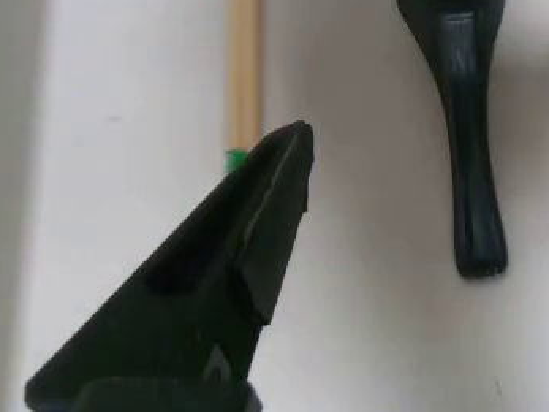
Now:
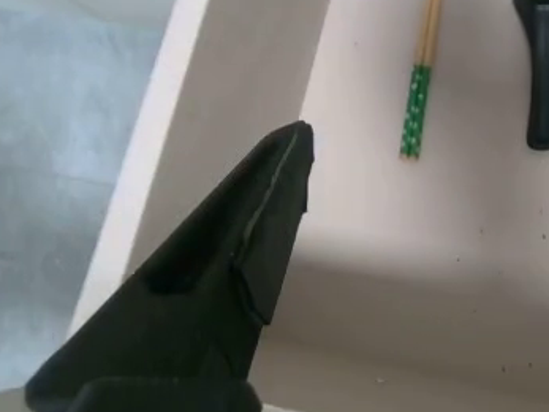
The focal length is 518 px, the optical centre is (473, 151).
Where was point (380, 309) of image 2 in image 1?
out of view
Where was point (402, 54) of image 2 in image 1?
[203, 126]
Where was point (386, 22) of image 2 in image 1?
[162, 70]
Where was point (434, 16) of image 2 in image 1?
[251, 47]
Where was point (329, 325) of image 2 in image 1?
out of view
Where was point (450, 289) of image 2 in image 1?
out of view
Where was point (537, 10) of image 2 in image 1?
[444, 24]
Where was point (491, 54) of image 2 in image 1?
[370, 106]
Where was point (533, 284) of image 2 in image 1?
out of view
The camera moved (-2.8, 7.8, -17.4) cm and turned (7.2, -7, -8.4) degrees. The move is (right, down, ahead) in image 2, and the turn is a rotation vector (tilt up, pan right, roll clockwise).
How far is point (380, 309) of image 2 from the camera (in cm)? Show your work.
Match in image 1: out of view, so can't triangulate
Estimated depth ~ 36.3 cm
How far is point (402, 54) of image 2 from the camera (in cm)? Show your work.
Match in image 1: (203, 126)
Lens distortion: small
Corrected for the turn = (203, 126) rotated by (-7.2, 7, 8.4) degrees = (281, 158)
Shift in x = 281 - 402 = -121 px
Pixels from centre = 281 - 473 = -192 px
Depth = (focal length * move right - pixels from centre * move ahead) / shift = (518 * (-2.8) - (-192) * (-17.4)) / (-121) = (-1450.4 - 3340.8) / (-121) = -4791.2 / (-121) = 39.6 cm
